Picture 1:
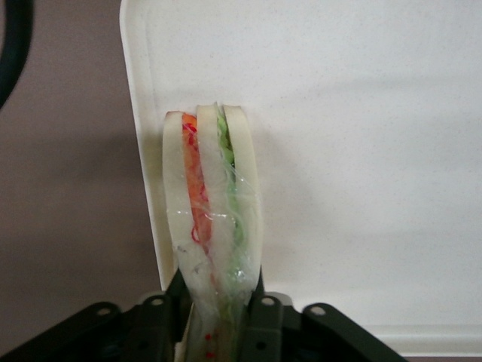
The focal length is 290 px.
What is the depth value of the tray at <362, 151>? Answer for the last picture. roughly 18.6 cm
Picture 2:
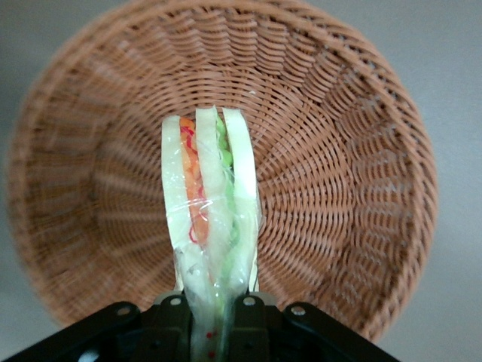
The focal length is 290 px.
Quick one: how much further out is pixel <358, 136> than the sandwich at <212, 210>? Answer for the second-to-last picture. roughly 4.5 cm
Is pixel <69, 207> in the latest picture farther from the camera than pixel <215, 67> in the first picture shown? yes
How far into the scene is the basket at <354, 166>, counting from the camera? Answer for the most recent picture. roughly 22.6 cm
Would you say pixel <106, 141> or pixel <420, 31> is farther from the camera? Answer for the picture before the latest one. pixel <106, 141>
